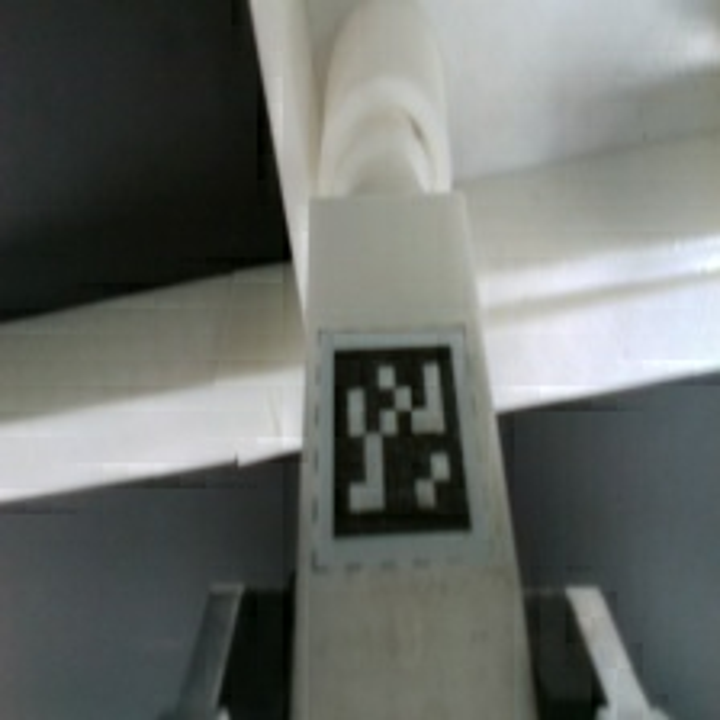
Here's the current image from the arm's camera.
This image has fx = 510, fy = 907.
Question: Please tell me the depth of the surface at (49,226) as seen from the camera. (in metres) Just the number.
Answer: 0.167

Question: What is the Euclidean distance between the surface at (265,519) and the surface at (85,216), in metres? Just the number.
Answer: 0.104

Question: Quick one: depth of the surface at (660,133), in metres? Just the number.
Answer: 0.150

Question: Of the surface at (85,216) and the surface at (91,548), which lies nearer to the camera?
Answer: surface at (85,216)

